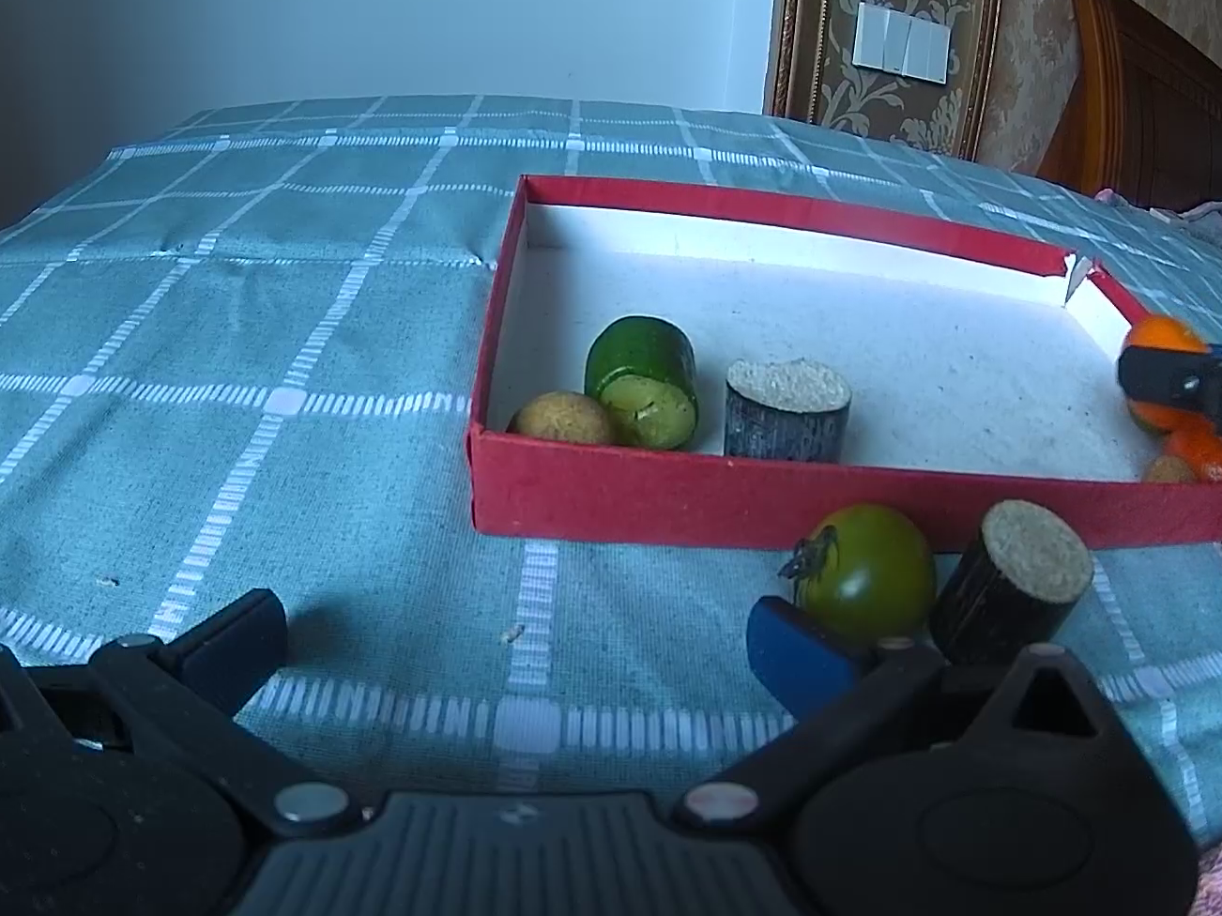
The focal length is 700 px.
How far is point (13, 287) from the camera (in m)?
0.297
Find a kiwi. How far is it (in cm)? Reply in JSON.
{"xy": [556, 415], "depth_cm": 17.3}
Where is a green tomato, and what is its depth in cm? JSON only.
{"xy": [863, 575], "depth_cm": 13.8}
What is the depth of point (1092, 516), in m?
0.154
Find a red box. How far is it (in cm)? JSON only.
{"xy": [984, 381], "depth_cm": 24.4}
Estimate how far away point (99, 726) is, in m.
0.083
